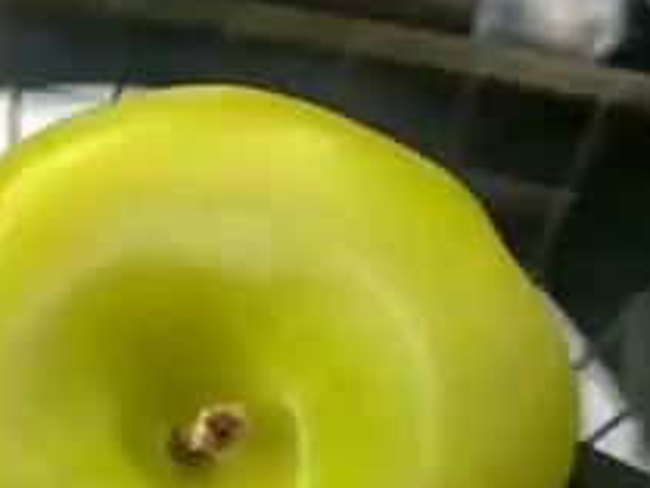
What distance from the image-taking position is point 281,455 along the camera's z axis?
0.086 metres

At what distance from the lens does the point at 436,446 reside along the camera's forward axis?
0.280 feet

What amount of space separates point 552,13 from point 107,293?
36.6 cm

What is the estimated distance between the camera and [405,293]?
0.089 metres

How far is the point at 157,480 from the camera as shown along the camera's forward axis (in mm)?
82

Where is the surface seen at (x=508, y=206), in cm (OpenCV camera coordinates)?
(6.3, -1.3, 38.9)

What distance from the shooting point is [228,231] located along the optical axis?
88 millimetres

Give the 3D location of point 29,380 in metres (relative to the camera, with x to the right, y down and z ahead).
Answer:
(-0.024, 0.011, 0.079)

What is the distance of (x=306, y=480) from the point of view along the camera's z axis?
8.5cm

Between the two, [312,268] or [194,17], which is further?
[194,17]

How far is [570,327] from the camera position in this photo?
1.184 ft

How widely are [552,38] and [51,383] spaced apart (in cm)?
36.4

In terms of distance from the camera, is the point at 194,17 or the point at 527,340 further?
the point at 194,17

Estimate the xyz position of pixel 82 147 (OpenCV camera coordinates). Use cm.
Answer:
(-2.2, -0.9, 9.0)

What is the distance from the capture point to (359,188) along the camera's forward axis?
93mm

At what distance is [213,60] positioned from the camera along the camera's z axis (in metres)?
0.417

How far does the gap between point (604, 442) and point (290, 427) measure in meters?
0.268

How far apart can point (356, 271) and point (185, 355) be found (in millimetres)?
16

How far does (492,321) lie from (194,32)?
35.2 centimetres

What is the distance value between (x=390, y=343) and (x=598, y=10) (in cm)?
36.2
